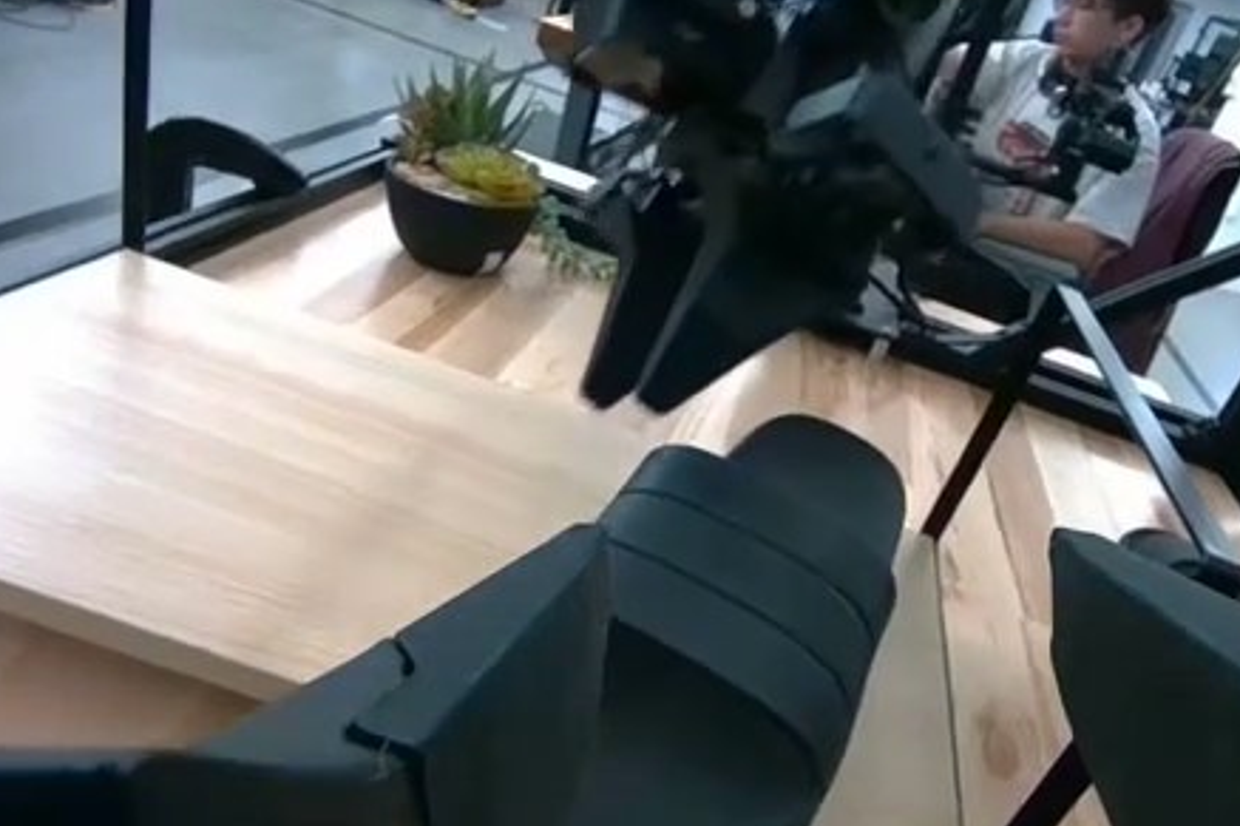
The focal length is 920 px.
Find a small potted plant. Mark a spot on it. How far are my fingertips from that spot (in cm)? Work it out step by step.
Where the fingertips would meet: pixel (846, 574), depth ≈ 11.0 cm
Small potted plant: pixel (461, 183), depth ≈ 60.1 cm
Forward = object depth - fingertip depth = 60.1 - 11.0 = 49.1 cm
Right of the fingertips ≈ -20.7 cm
Down from the fingertips ≈ -17.0 cm
Distance = sqrt(forward^2 + right^2 + down^2) = sqrt(49.1^2 + (-20.7)^2 + (-17.0)^2) = 55.9 cm
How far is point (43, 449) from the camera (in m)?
0.304
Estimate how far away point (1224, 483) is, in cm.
76.2
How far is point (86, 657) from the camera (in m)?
0.295
